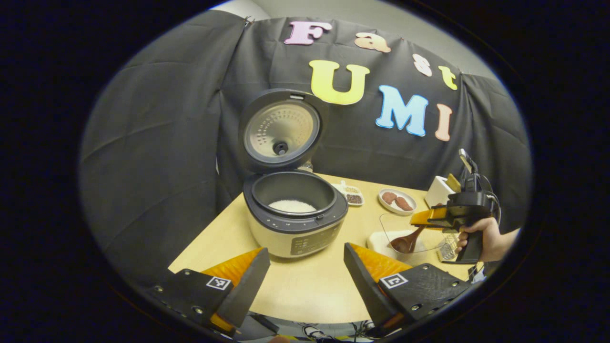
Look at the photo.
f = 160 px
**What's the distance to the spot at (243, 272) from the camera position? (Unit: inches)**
~3.5 inches

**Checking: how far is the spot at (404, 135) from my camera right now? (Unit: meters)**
~0.793 meters

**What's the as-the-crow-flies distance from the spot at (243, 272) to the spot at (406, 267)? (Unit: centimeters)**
~12.9 centimeters

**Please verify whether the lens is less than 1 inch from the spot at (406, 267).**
No

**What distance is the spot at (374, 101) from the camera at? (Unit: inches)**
~28.6 inches

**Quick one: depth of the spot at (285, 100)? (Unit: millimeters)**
~301 millimeters

